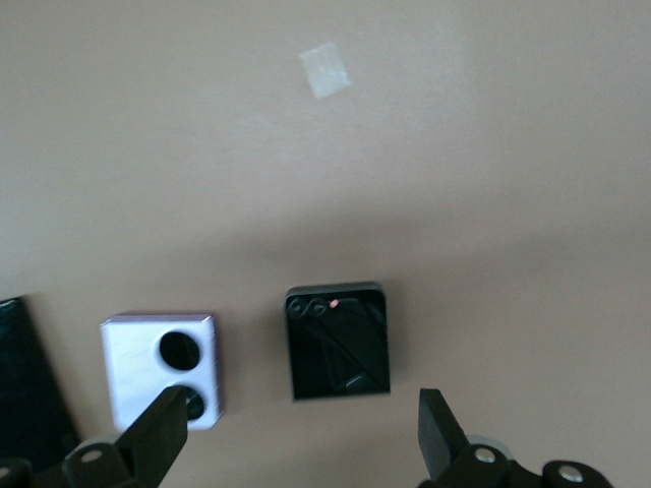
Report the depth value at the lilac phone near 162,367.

11.0 in

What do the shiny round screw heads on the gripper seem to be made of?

Metal

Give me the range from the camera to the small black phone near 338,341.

10.6 in

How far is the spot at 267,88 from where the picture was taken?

10.1 in

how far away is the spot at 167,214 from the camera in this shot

10.7 in

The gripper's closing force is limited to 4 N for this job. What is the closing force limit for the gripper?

The closing force limit is 4 N.

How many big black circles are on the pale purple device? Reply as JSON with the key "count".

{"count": 2}

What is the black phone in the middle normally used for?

Making calls and sending messages

